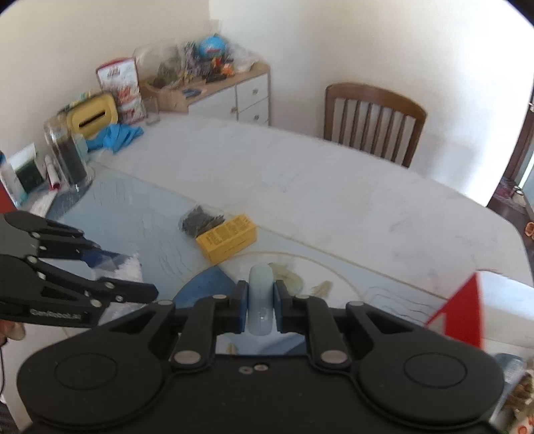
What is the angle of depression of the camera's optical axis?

About 44°.

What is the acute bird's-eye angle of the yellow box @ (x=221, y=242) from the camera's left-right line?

About 38°.

